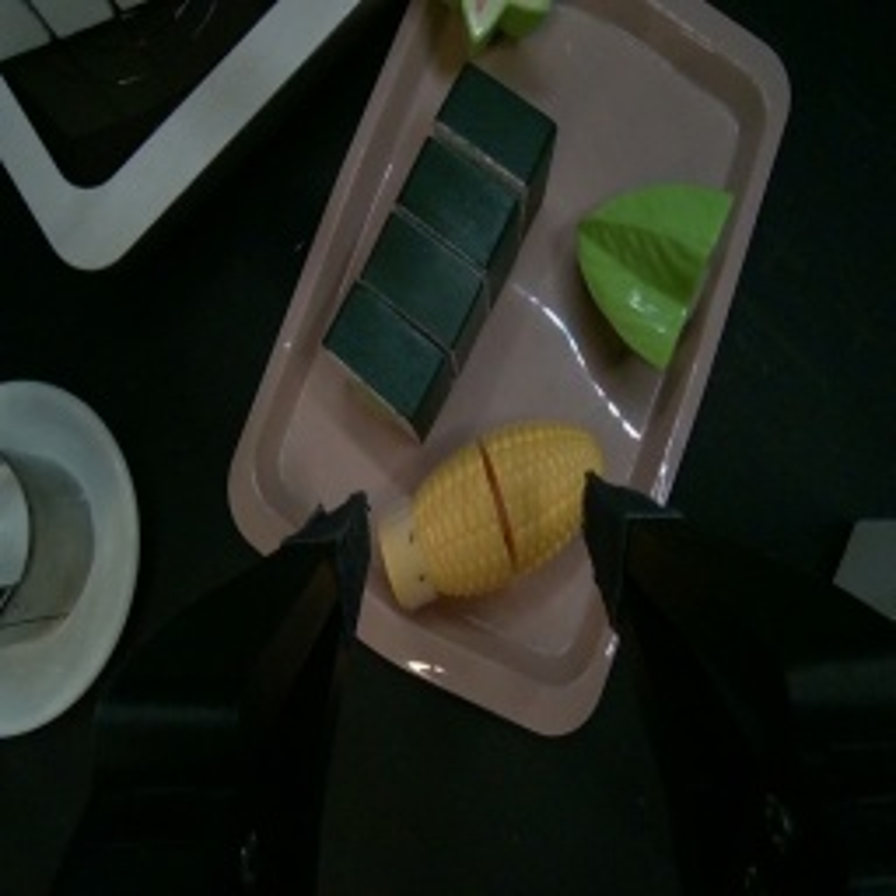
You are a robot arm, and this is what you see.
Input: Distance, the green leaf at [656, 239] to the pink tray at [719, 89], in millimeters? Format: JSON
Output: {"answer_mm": 77}
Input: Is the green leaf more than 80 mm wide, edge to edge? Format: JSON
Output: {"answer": false}
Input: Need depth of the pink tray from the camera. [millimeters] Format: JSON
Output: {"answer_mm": 218}
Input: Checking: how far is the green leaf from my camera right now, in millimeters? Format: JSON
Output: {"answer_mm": 182}
